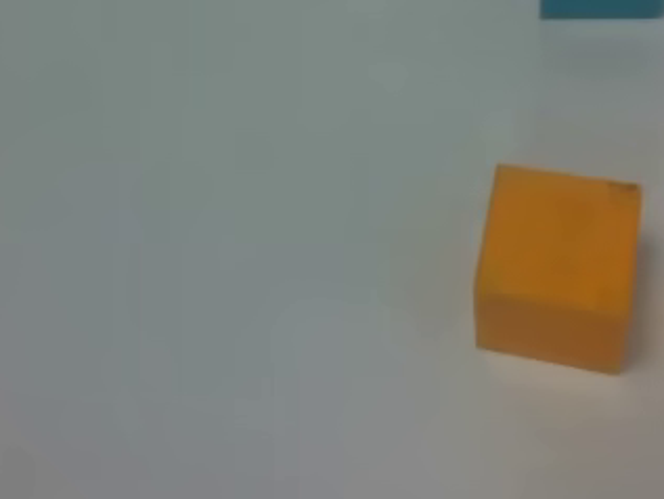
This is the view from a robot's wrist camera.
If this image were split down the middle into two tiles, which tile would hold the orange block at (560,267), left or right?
Right.
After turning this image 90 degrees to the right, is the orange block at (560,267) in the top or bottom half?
Bottom.
